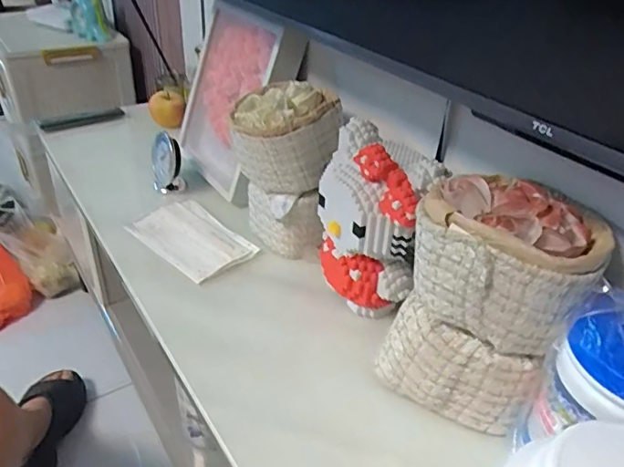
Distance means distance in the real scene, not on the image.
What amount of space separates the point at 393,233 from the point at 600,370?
9.09 inches

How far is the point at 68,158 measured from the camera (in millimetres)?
1109

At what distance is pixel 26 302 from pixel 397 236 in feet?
3.22

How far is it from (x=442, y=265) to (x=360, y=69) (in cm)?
27.6

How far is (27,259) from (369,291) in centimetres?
94.0

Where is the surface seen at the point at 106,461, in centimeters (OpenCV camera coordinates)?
(-37.1, 41.0, 94.5)

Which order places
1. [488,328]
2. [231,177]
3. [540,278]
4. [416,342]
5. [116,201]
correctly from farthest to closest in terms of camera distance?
[116,201], [231,177], [416,342], [488,328], [540,278]

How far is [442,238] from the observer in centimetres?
42.8

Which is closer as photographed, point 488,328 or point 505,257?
point 505,257

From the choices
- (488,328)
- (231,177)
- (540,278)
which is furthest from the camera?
(231,177)

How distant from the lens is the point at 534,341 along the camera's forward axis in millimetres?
439

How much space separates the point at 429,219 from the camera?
17.18 inches

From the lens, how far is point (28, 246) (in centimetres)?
121.3

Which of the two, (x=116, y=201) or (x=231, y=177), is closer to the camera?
(x=231, y=177)

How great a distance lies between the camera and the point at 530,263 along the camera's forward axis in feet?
1.29

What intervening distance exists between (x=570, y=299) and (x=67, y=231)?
3.868 ft

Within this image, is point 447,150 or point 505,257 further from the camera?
point 447,150

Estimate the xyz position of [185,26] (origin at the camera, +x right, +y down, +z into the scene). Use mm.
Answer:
(-252, -412, 1045)

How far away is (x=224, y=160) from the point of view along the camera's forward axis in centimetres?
85.1

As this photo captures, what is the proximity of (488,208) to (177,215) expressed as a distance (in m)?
0.47

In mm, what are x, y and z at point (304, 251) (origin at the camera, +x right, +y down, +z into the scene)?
(-11, 25, 725)

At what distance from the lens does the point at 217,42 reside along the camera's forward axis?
0.83 metres

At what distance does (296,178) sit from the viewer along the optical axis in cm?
66.9
